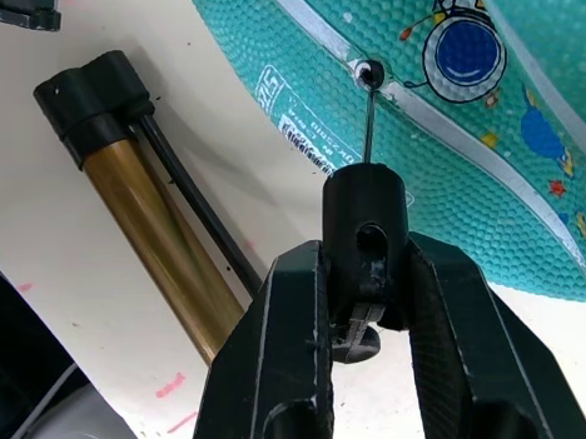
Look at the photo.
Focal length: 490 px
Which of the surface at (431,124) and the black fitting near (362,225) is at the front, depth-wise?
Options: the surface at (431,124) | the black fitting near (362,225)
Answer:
the black fitting near (362,225)
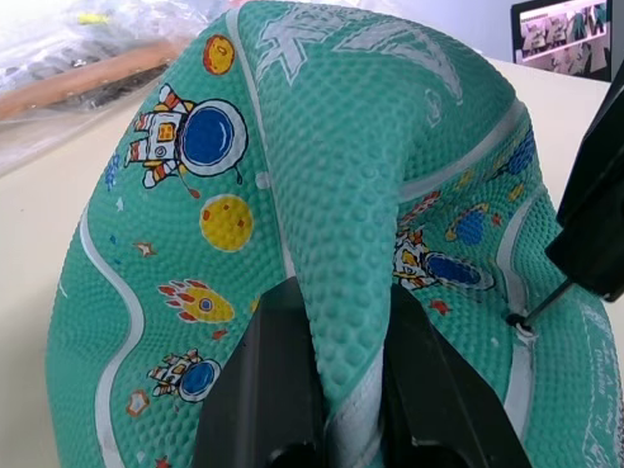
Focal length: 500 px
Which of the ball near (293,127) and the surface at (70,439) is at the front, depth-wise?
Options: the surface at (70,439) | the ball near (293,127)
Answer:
the ball near (293,127)
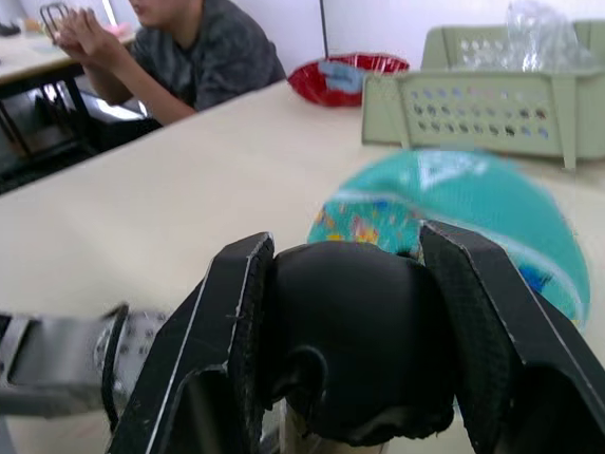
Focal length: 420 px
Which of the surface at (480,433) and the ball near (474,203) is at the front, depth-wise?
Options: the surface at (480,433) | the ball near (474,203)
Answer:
the surface at (480,433)
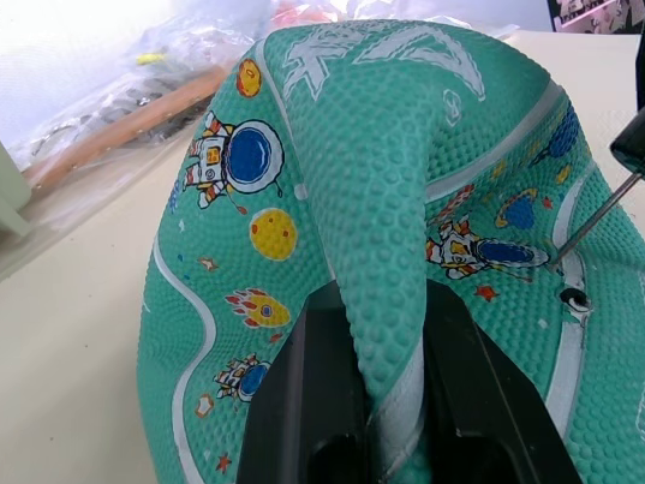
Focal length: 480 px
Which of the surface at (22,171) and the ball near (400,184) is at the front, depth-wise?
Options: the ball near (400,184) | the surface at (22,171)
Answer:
the ball near (400,184)
